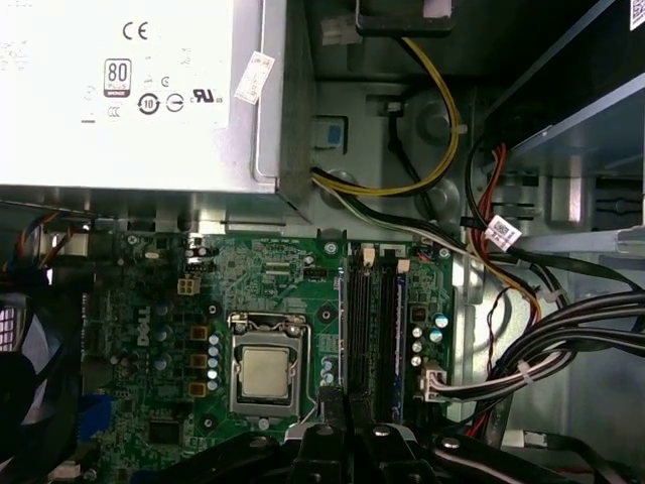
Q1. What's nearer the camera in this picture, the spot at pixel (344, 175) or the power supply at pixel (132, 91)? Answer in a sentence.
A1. Of the power supply at pixel (132, 91) and the spot at pixel (344, 175), the one nearer the lens is the power supply at pixel (132, 91).

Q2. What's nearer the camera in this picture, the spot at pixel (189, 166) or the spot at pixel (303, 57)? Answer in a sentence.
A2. Of the spot at pixel (303, 57) and the spot at pixel (189, 166), the one nearer the lens is the spot at pixel (189, 166).

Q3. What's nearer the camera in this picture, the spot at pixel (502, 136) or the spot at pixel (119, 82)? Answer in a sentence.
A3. Of the spot at pixel (119, 82) and the spot at pixel (502, 136), the one nearer the lens is the spot at pixel (119, 82).

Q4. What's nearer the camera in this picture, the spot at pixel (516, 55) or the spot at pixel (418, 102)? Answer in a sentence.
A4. Of the spot at pixel (418, 102) and the spot at pixel (516, 55), the one nearer the lens is the spot at pixel (516, 55).

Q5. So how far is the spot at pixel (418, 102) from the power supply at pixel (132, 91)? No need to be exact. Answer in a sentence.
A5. The distance of the spot at pixel (418, 102) from the power supply at pixel (132, 91) is about 0.20 m.

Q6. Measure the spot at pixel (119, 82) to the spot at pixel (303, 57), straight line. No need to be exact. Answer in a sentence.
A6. The spot at pixel (119, 82) and the spot at pixel (303, 57) are 0.08 m apart.

